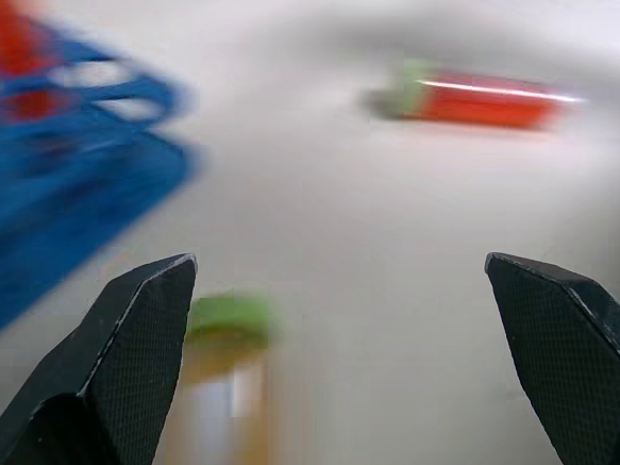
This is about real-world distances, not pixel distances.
The spot at pixel <243, 404> and the spot at pixel <547, 347> sit about 10 centimeters from each other.
From where the picture was taken, the spot at pixel <547, 347> is about 8 centimeters away.
The estimated depth of the spot at pixel <243, 404> from the camera is 14 centimeters.
The front-to-back separation from the spot at pixel <160, 404> back to the spot at pixel <417, 78> is 18 centimeters.
The distance of the spot at pixel <160, 404> from the spot at pixel <256, 325> is about 7 centimeters.
Measured from the camera, the spot at pixel <186, 260> is 10 centimeters away.
The depth at the spot at pixel <22, 294> is 16 centimeters.
